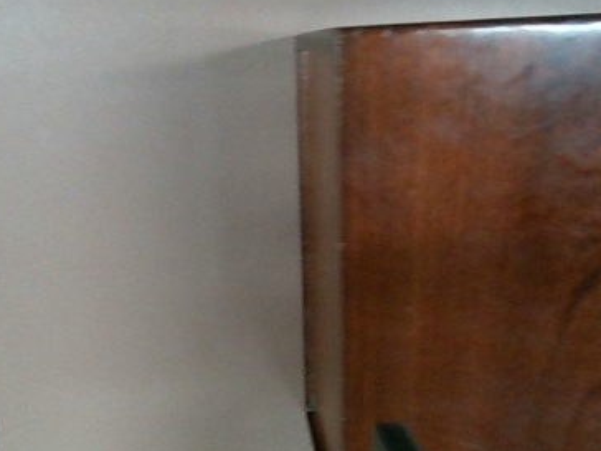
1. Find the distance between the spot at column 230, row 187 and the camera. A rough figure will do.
It's about 55 centimeters away.
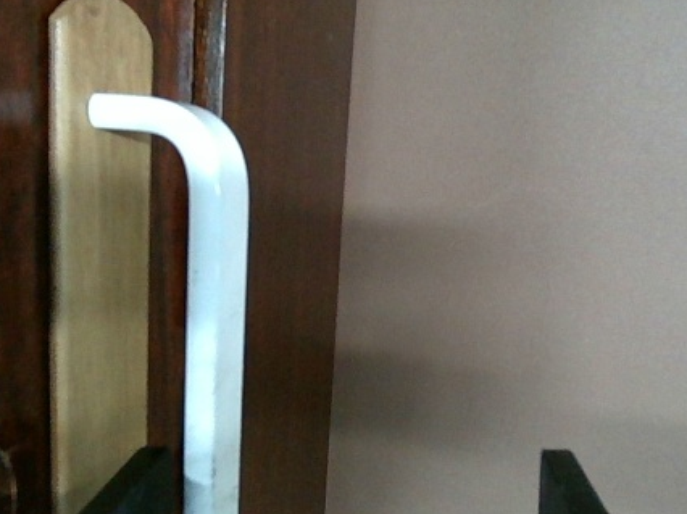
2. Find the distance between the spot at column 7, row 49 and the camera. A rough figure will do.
It's about 12 centimeters away.
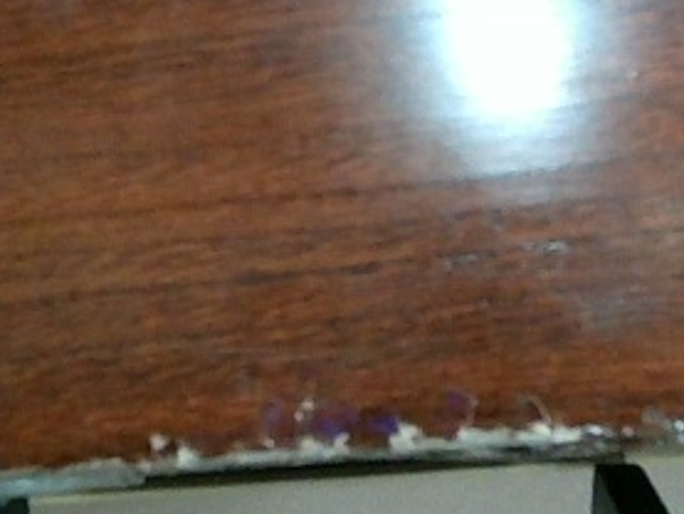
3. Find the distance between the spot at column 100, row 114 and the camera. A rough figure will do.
It's about 12 centimeters away.
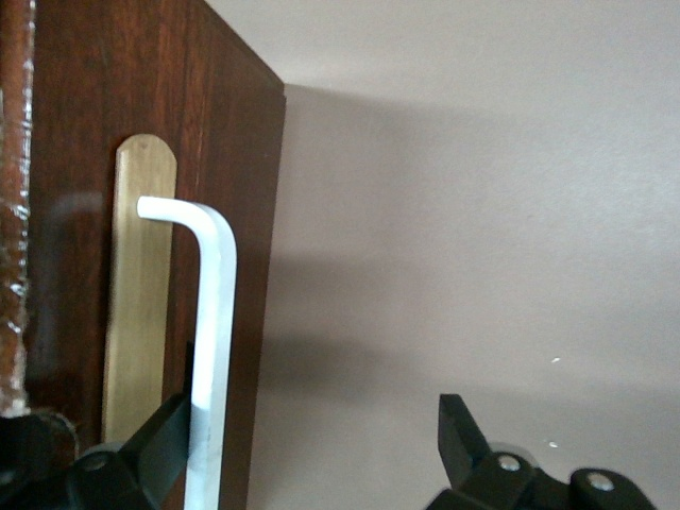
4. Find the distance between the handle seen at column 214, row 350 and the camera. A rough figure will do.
It's about 14 centimeters away.
